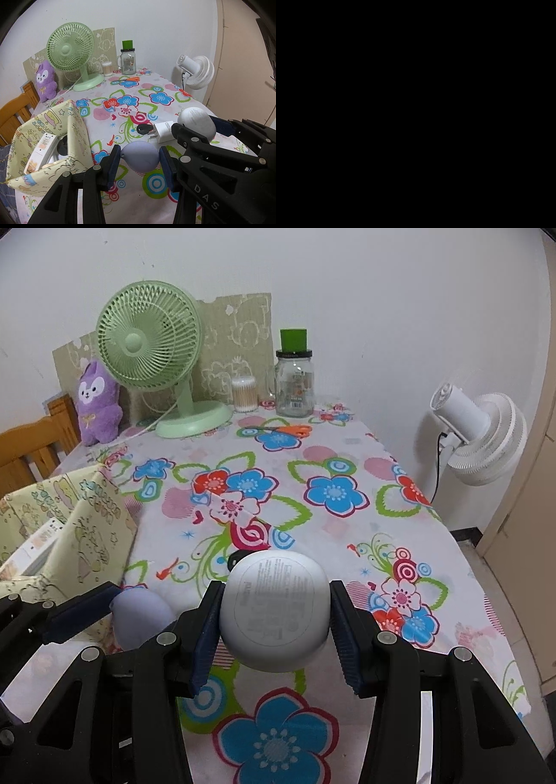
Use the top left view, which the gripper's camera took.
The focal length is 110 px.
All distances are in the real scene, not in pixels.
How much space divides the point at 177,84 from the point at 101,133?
0.860 metres

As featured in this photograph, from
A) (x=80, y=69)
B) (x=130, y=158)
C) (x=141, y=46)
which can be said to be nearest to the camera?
(x=130, y=158)

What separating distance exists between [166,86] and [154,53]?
380 mm

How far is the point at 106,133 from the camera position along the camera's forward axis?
0.803 ft

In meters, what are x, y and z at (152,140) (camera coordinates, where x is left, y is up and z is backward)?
(-0.029, -0.043, -0.228)

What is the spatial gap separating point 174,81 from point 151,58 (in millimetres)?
326

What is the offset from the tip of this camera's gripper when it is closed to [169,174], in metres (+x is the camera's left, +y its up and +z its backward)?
(-0.022, -0.005, 0.063)

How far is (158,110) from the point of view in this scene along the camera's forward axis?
301 mm

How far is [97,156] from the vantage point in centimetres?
20.1

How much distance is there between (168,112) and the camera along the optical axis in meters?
0.294

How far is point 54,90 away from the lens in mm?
406

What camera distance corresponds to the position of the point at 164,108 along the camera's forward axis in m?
0.307

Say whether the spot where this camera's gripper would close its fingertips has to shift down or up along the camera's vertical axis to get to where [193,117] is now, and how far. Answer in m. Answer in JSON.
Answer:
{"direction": "up", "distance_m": 0.037}

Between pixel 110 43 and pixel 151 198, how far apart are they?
2.230 ft

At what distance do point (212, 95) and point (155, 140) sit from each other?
1.220 meters

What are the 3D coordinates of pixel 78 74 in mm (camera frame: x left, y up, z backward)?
(353, 268, -502)

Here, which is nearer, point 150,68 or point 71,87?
point 71,87

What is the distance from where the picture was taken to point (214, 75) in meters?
0.895

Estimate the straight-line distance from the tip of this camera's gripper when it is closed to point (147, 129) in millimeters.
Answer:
119

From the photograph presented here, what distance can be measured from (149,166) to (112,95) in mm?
318

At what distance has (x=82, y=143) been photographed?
15.8 centimetres

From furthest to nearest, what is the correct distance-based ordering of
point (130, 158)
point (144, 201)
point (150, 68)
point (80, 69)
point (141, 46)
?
1. point (150, 68)
2. point (141, 46)
3. point (80, 69)
4. point (144, 201)
5. point (130, 158)

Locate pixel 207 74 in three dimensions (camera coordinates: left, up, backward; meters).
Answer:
(-0.451, 0.302, -0.539)

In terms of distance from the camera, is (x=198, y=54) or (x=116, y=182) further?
(x=198, y=54)

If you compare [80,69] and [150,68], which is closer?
[80,69]

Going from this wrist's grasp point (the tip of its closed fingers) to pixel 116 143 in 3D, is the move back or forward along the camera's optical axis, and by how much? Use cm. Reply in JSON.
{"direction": "forward", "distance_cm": 9.5}

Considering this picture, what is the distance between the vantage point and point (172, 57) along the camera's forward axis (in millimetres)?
684
